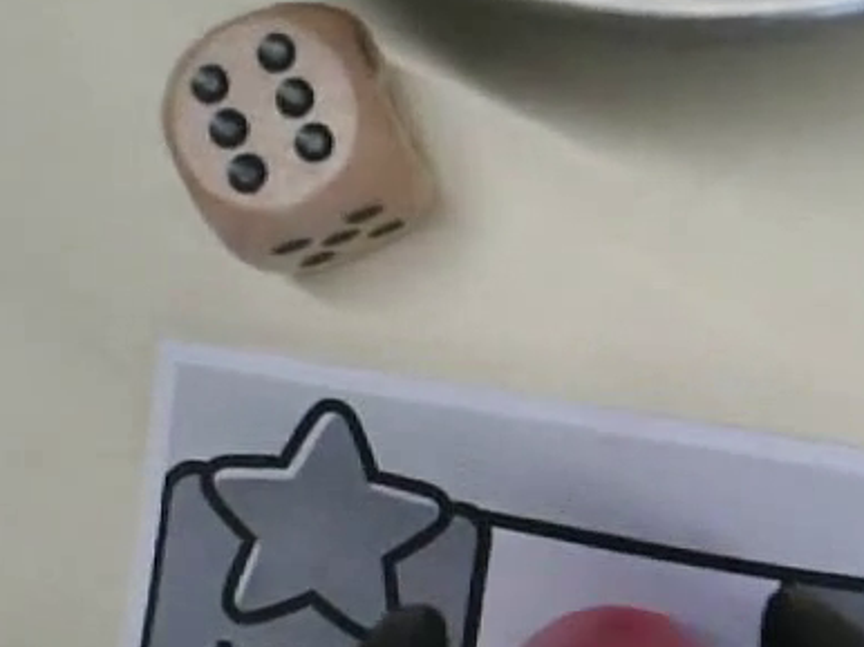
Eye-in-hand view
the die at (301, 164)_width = 3cm
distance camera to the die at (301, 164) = 15cm
